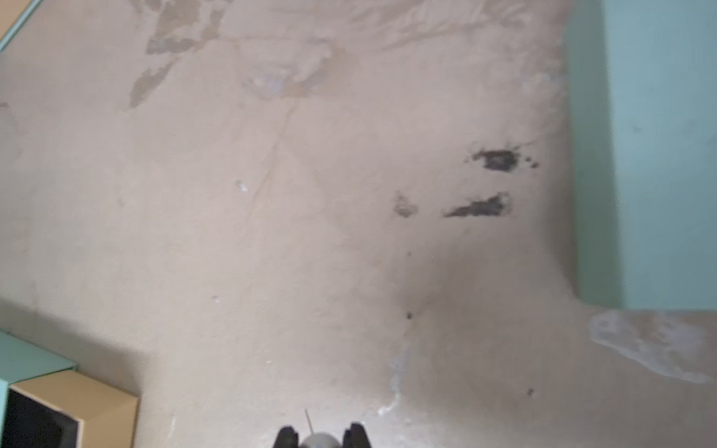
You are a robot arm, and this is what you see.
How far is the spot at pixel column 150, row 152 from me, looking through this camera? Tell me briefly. It's 0.191 m away.
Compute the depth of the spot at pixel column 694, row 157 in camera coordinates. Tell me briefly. Roughly 0.103 m.
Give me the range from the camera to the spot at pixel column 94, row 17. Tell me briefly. Roughly 0.215 m.
